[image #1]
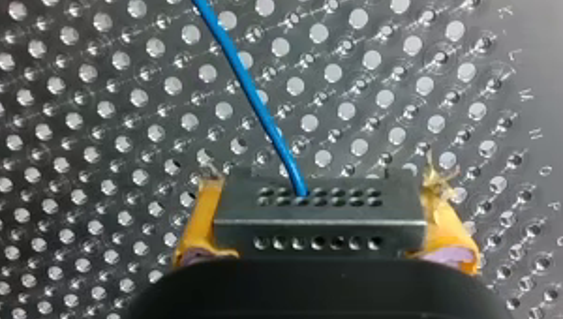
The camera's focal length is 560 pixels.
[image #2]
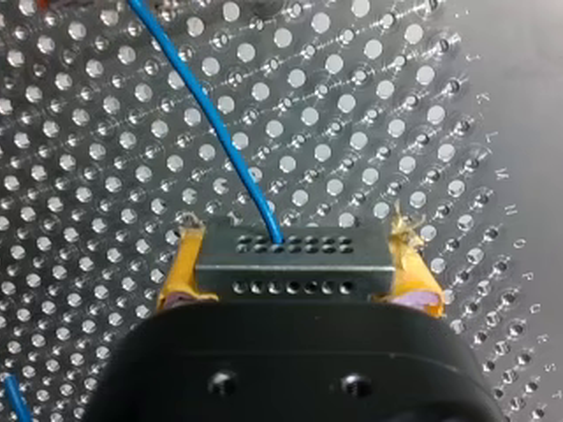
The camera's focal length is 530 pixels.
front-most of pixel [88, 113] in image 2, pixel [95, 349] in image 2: pixel [88, 113] in image 2
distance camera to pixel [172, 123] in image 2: 0.287 meters
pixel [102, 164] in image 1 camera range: 0.315 meters
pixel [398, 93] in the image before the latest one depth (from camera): 0.271 meters
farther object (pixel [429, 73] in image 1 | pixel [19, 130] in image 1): pixel [19, 130] in image 1
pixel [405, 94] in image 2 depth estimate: 0.263 meters
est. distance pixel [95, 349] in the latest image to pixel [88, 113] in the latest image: 0.154 meters
